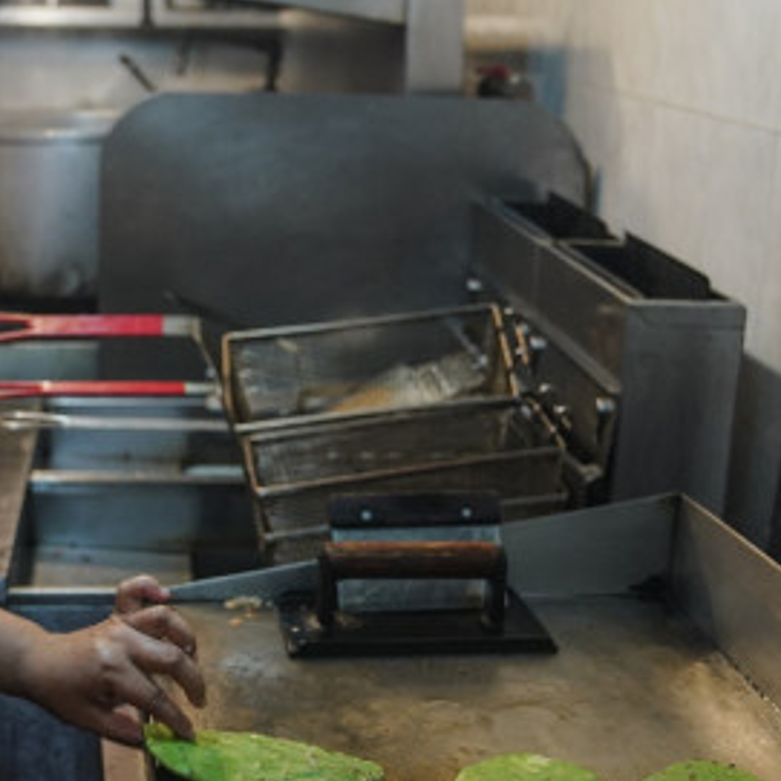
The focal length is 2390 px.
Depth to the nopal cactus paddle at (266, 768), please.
around 5.5 feet

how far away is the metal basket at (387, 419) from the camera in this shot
around 7.4 feet

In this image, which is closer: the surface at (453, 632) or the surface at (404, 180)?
the surface at (453, 632)

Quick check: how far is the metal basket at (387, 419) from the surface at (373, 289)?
around 2.8 feet

